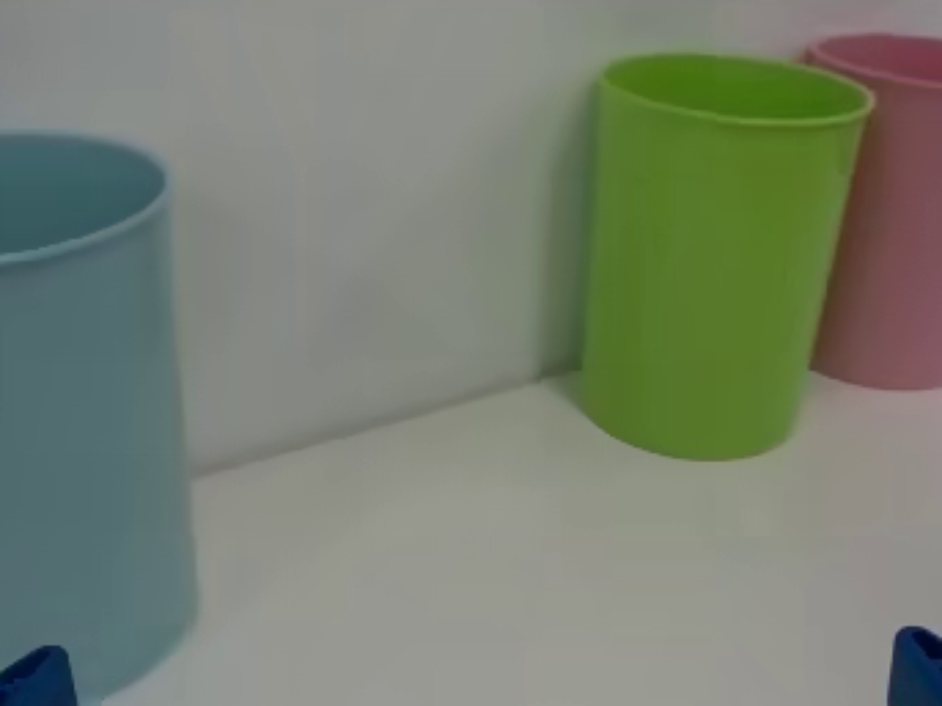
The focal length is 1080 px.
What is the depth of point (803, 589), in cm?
58.0
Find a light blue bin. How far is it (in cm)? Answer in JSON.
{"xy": [9, 399], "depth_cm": 40.6}
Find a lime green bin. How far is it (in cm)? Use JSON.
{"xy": [715, 215], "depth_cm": 61.6}
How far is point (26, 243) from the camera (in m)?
0.514
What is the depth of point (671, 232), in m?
0.631
